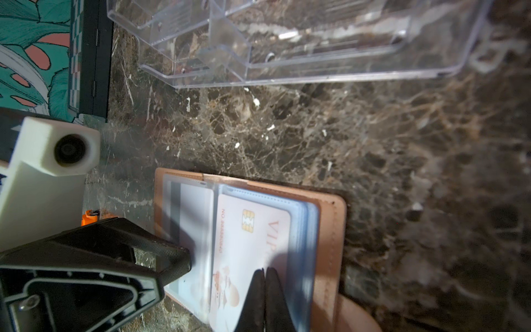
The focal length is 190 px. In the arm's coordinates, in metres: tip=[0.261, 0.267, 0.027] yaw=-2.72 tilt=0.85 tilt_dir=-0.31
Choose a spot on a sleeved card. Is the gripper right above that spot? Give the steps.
Sleeved card: pixel (249, 230)
Spot straight below the gripper: (277, 268)
Error right in the picture ~ -0.012 m
Error up in the picture ~ 0.020 m
Picture right, in the arm's axes = (cos(yaw), sin(yaw)) = (cos(-2.72), sin(-2.72)) = (-0.912, -0.409)
Picture up, in the arm's axes = (-sin(yaw), cos(yaw)) = (0.409, -0.912)
Move = error right * picture right + error up * picture up = -0.012 * (-0.912, -0.409) + 0.020 * (0.409, -0.912) = (0.019, -0.013) m
New position = tip + move = (0.261, 0.267) + (0.019, -0.013) = (0.280, 0.254) m
Length of the move = sqrt(0.019**2 + (-0.013)**2) = 0.023 m
Lined up (within 0.02 m)? 0.023 >= 0.02, so no
